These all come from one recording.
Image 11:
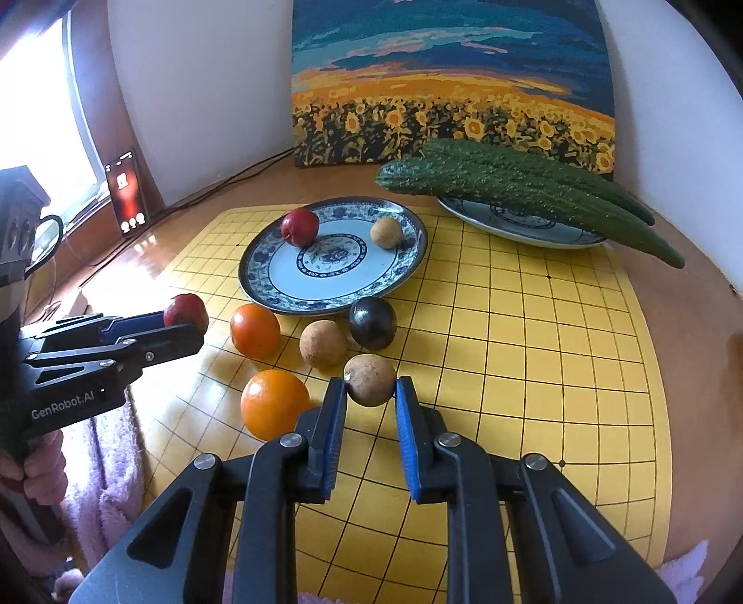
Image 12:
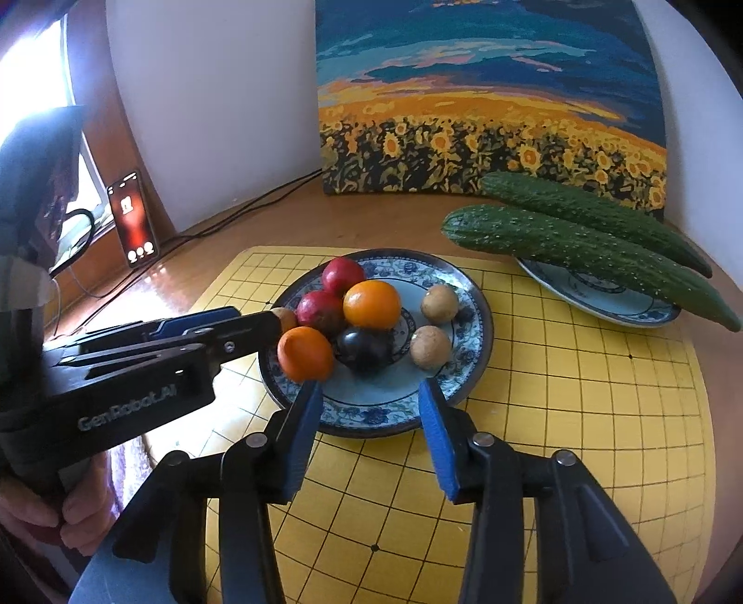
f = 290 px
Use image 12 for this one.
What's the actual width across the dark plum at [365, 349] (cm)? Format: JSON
{"estimate_cm": 3.3}
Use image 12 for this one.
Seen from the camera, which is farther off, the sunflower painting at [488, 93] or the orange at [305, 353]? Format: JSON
{"estimate": "sunflower painting"}
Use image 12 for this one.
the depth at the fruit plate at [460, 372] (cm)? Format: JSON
{"estimate_cm": 14.8}
